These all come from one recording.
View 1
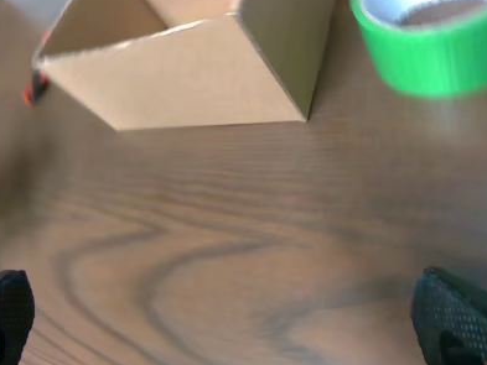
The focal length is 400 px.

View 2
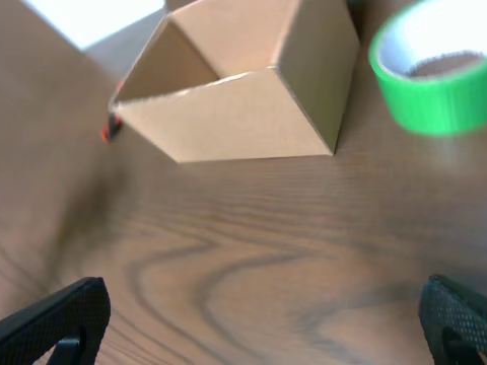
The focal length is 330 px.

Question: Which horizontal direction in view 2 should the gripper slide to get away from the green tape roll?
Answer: left

